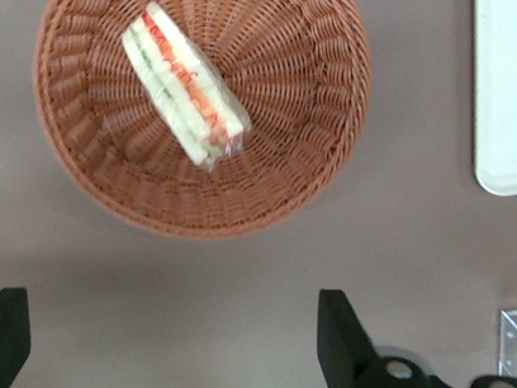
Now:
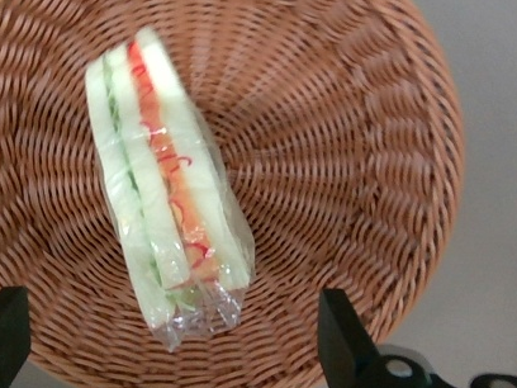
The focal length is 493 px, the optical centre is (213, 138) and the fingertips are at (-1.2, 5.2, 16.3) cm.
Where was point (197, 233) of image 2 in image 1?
[208, 110]
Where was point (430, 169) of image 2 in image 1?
[348, 44]
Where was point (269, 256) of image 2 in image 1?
[266, 128]
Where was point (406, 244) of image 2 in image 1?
[346, 95]
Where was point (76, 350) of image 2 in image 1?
[161, 214]
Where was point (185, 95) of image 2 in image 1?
[186, 37]
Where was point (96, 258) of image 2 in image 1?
[158, 157]
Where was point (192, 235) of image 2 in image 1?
[206, 112]
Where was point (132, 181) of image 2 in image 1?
[167, 94]
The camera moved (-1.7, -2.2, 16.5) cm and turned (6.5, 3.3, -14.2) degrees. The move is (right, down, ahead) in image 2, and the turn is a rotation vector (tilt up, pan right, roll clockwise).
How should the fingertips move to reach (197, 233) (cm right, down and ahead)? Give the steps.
In image 1: (208, 110)
Lens distortion: small
With the camera's turn undone = (208, 110) rotated by (-6.5, -3.3, 14.2) degrees = (180, 162)
Disparity in y = 162 - 233 = -71 px
Pixels from centre = 162 - 138 = 24 px
Depth = (focal length * move down - pixels from centre * move ahead) / disparity = (493 * (-2.2) - 24 * 16.5) / (-71) = (-1084.6 - 396) / (-71) = -1480.6 / (-71) = 20.9 cm
Right of the camera = (x - centre x) * depth / focal length = (197 - 213) * 20.9 / 493 = -0.7 cm
Down from the camera = (y - centre y) * depth / focal length = (233 - 138) * 20.9 / 493 = 4.0 cm
From the fingertips = (right, down, depth) - fingertips = (-0.7, 4.0, 20.9) - (-1.2, 5.2, 16.3) = (0.5, -1.2, 4.6) cm
Is that point where the fingertips would close? no
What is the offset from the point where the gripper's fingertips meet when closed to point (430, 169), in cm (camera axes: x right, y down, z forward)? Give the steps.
In image 1: (348, 44)
Lens distortion: small
With the camera's turn undone = (348, 44) rotated by (-6.5, -3.3, 14.2) degrees = (328, 133)
Disparity in x = 328 - 430 = -102 px
Pixels from centre = 328 - 213 = 115 px
Depth = (focal length * move right - pixels from centre * move ahead) / disparity = (493 * (-1.7) - 115 * 16.5) / (-102) = (-838.1 - 1897.5) / (-102) = -2735.6 / (-102) = 26.8 cm
Right of the camera = (x - centre x) * depth / focal length = (430 - 213) * 26.8 / 493 = 11.8 cm
Down from the camera = (y - centre y) * depth / focal length = (169 - 138) * 26.8 / 493 = 1.7 cm
From the fingertips = (right, down, depth) - fingertips = (11.8, 1.7, 26.8) - (-1.2, 5.2, 16.3) = (13.0, -3.5, 10.5) cm
Is that point where the fingertips would close? no
